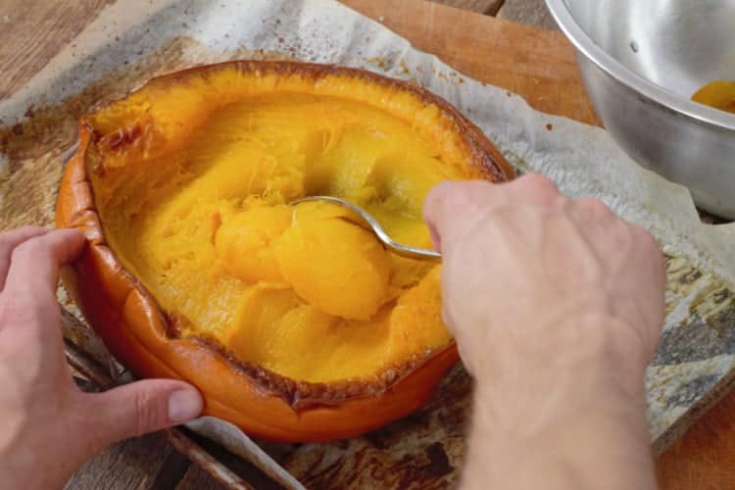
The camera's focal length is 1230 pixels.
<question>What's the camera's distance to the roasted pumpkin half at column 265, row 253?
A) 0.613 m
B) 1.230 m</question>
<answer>A</answer>
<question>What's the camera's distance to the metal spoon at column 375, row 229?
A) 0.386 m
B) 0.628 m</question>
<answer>B</answer>
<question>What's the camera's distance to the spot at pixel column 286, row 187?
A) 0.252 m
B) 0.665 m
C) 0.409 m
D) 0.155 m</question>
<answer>B</answer>
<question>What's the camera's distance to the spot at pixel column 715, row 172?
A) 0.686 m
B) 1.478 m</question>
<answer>A</answer>
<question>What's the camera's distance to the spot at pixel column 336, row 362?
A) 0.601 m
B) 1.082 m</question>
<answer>A</answer>
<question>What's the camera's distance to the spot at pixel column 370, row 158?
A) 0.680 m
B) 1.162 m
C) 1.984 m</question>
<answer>A</answer>
